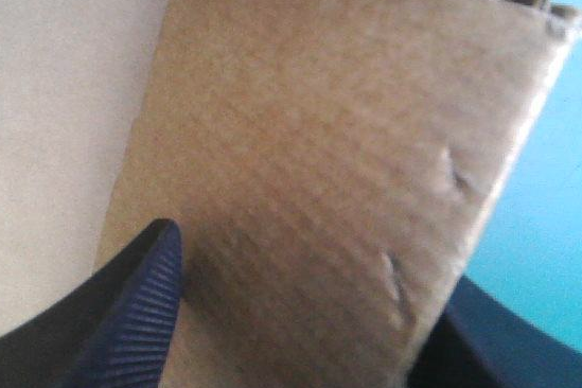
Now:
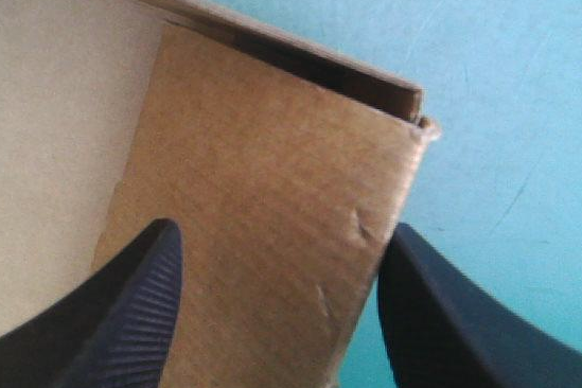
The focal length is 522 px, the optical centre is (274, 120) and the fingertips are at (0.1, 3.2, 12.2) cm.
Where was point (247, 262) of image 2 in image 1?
[286, 218]
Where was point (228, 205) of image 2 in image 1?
[263, 142]
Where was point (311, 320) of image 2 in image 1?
[373, 302]
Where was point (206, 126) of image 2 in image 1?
[236, 42]
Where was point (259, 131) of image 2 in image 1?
[306, 43]
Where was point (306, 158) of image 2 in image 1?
[374, 76]
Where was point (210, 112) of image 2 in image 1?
[242, 24]
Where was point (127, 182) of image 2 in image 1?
[144, 118]
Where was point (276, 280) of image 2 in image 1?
[324, 244]
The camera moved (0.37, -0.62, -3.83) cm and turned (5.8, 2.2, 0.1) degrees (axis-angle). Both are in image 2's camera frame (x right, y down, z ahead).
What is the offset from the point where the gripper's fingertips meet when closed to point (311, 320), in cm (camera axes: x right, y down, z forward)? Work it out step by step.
Same point in image 1: (373, 302)
Lens distortion: small
Without the rotation = (373, 302) rotated by (-5.8, -2.2, -0.1) degrees = (356, 362)
Disparity in x = 356 - 311 = 45 px
Pixels from centre = 356 - 274 = 82 px
Depth = (focal length · move right - pixels from centre · move ahead) / disparity = (522 · 0.37 - 82 · (-3.83)) / 45 = (193.14 - (-314.06)) / 45 = 507.2 / 45 = 11.3 cm
Right of the camera = (x - centre x) · depth / focal length = (311 - 274) · 11.3 / 522 = 0.8 cm
Down from the camera = (y - centre y) · depth / focal length = (320 - 120) · 11.3 / 522 = 4.3 cm
Offset = (right, down, depth) - fingertips = (0.8, 4.3, 11.3) - (0.1, 3.2, 12.2) = (0.7, 1.1, -0.9) cm
Between the fingers? yes
